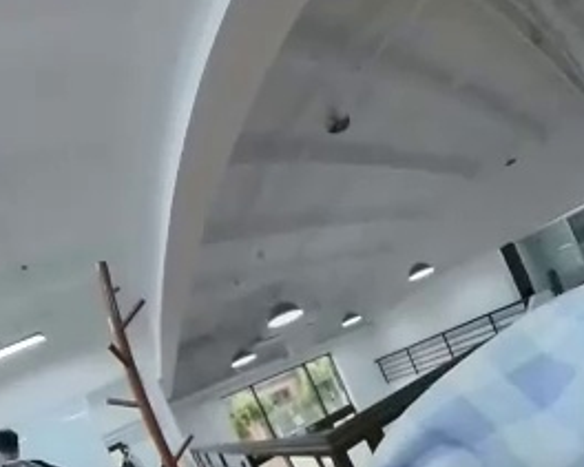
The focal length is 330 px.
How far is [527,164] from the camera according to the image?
528.1 cm

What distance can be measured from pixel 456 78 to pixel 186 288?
3369 mm

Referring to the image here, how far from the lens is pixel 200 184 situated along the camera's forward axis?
1.590 m

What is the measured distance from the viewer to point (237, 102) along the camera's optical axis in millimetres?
1273

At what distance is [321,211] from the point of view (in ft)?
16.469

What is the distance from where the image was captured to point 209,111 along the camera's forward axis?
1.256 metres

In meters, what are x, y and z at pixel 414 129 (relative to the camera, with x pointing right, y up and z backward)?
(1.437, 1.373, -4.185)

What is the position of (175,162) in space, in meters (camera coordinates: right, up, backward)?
(-0.460, 0.286, -1.455)

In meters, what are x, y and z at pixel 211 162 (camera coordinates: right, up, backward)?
(-0.329, 0.289, -1.496)

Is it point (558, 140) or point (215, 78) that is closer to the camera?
point (215, 78)

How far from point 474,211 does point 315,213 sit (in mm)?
3414

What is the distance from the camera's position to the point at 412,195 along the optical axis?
5.532m

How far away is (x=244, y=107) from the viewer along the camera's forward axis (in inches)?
51.15

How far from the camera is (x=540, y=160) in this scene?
506.3 cm

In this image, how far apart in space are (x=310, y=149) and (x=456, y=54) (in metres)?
1.806

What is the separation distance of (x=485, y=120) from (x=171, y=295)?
4.430 meters

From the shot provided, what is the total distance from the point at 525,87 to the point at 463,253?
12.031ft

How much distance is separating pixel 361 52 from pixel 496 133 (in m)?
3.017

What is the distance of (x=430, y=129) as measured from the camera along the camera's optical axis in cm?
426.2
